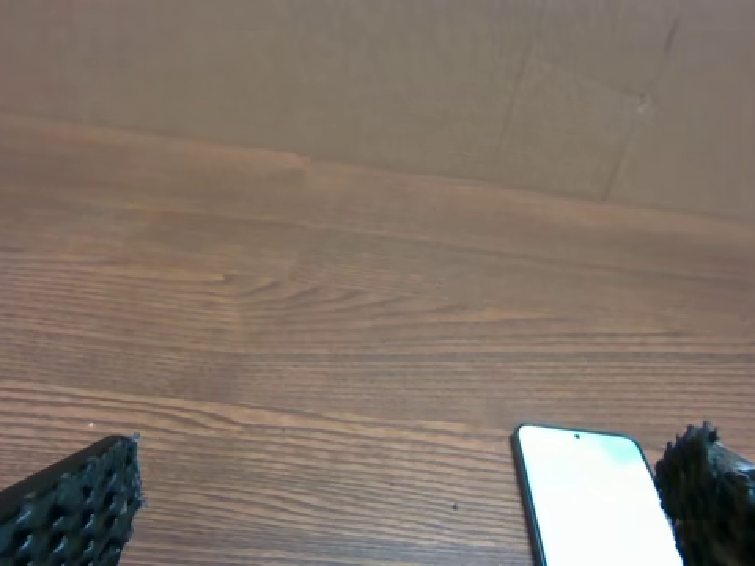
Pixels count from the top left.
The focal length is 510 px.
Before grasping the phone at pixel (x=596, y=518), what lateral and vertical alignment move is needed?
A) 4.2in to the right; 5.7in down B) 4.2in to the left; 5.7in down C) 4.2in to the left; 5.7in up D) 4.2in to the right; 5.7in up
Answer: A
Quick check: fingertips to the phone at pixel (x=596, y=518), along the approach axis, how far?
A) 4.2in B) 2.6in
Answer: A
